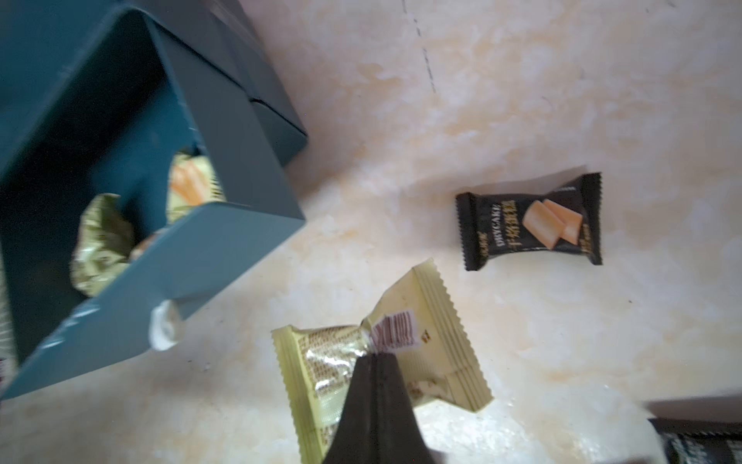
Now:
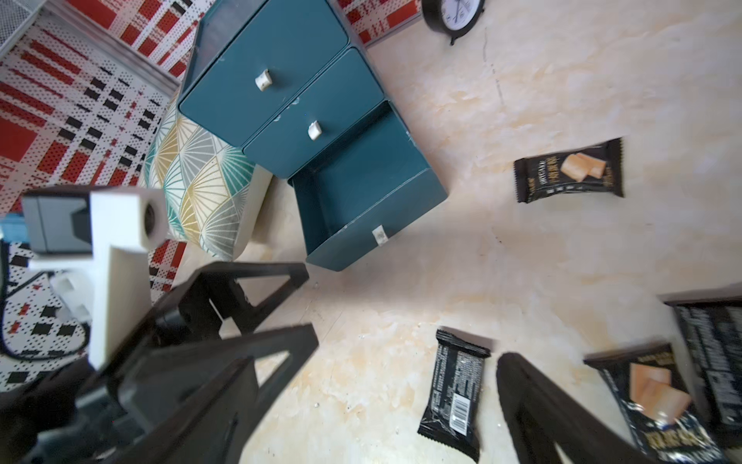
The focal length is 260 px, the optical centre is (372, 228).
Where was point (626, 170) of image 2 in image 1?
[603, 220]
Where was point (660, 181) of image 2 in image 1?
[644, 238]
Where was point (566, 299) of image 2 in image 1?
[530, 403]
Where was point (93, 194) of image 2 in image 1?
out of view
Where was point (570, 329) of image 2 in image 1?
[536, 443]
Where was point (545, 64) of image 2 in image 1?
[491, 27]
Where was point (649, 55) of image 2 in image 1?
[633, 28]
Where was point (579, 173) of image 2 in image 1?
[549, 235]
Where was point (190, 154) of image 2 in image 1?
out of view
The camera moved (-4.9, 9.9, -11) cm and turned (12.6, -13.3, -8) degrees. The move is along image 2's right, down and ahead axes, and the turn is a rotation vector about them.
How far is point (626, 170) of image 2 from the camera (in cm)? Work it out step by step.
Same point in image 1: (603, 220)
Lens distortion: small
With the camera's turn undone = (603, 220) rotated by (-12.6, 13.3, 8) degrees = (749, 334)
Shift in y = 334 - 170 = 164 px
Pixels from centre = 334 - 228 = 106 px
Depth = (focal length * move down - pixels from centre * move ahead) / shift = (260 * 9.9 - 106 * (-11)) / 164 = (2574 - (-1166)) / 164 = 3740 / 164 = 22.8 cm
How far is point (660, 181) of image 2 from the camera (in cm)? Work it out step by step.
Same point in image 1: (644, 238)
Lens distortion: small
With the camera's turn undone = (644, 238) rotated by (-12.6, 13.3, 8) degrees = (831, 374)
Shift in y = 374 - 181 = 193 px
Pixels from centre = 374 - 228 = 146 px
Depth = (focal length * move down - pixels from centre * move ahead) / shift = (260 * 9.9 - 146 * (-11)) / 193 = (2574 - (-1606)) / 193 = 4180 / 193 = 21.7 cm
